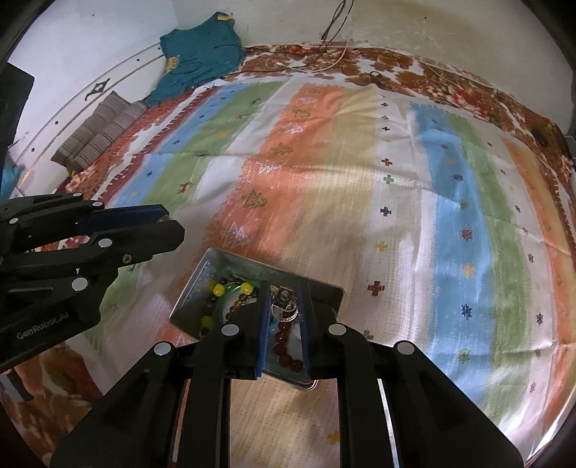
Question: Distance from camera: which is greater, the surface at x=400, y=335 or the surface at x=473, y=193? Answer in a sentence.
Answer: My answer is the surface at x=473, y=193.

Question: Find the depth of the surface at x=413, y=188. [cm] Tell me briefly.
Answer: Estimated at 29.2 cm.

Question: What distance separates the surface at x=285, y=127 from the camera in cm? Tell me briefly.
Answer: Roughly 41.9 cm from the viewpoint.

